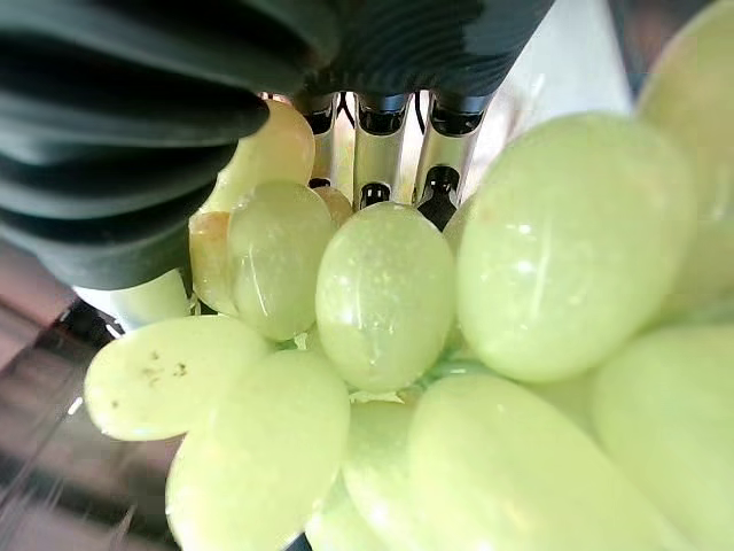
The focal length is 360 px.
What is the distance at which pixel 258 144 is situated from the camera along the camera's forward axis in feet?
0.30

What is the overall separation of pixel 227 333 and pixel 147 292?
0.02m

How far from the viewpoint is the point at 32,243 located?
5.5 cm

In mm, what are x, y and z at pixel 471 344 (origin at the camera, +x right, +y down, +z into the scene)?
(22, 9, 67)

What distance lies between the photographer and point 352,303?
0.06m

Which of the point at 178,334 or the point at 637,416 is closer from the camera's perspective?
the point at 637,416

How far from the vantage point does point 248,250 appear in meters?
0.08

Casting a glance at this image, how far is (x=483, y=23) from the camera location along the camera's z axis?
64 mm

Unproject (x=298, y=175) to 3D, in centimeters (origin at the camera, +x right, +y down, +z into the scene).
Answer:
(-1.5, -3.3, 10.2)

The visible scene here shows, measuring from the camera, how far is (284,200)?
0.08 metres

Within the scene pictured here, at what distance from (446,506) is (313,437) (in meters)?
0.02

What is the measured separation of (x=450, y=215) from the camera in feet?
0.47

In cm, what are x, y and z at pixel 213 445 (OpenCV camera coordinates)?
(-2.4, 2.6, 6.3)

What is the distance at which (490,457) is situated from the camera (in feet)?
0.18

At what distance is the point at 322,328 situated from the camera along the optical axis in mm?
72

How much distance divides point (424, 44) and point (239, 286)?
0.194ft

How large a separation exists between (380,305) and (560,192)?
0.105ft

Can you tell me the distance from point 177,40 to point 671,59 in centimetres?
7.7

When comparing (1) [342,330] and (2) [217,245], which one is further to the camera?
(2) [217,245]

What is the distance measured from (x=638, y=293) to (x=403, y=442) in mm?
43
